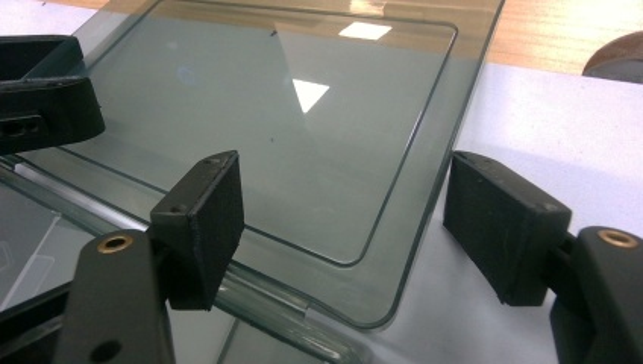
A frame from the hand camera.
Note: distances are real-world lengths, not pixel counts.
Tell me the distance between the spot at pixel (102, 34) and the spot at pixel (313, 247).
Around 19.4 centimeters

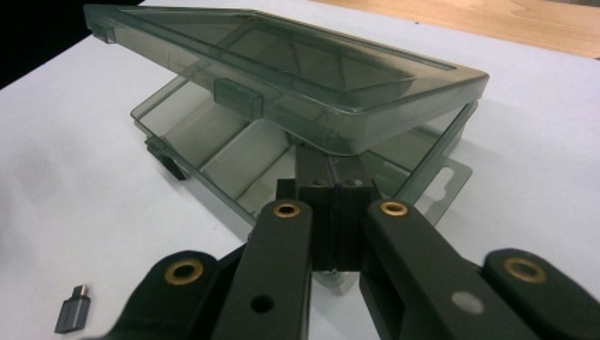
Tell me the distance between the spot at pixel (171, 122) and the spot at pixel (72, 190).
Around 10.4 centimeters

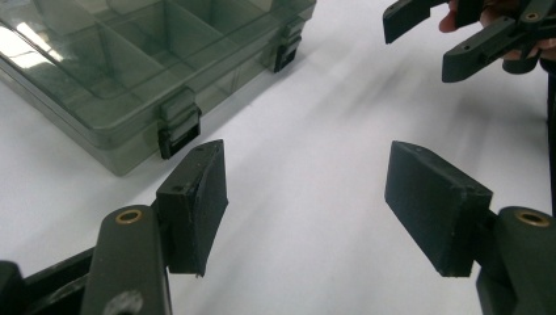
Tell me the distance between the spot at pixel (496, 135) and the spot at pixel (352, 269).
Around 22.4 centimeters

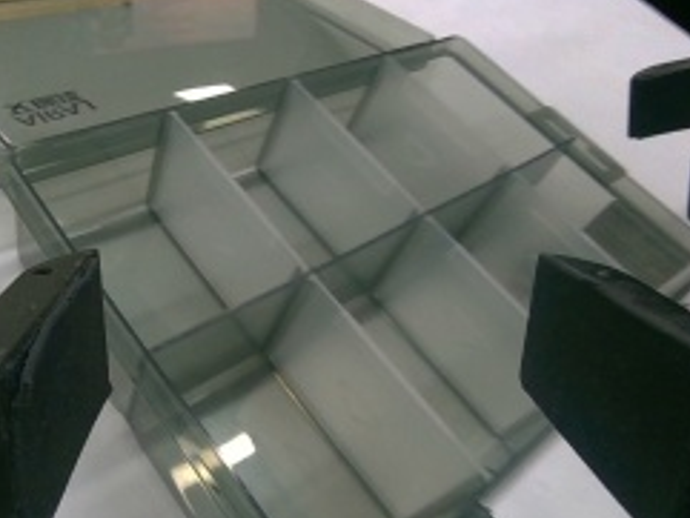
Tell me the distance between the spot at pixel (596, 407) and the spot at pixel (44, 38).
Around 23.9 centimeters

